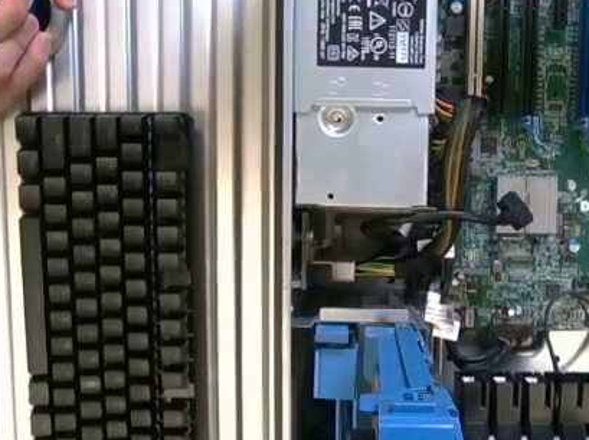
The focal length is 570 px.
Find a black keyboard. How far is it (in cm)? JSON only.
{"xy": [107, 279], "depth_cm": 40.6}
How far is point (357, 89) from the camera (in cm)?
26.4
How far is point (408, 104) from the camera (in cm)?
26.3
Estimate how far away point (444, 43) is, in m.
0.406
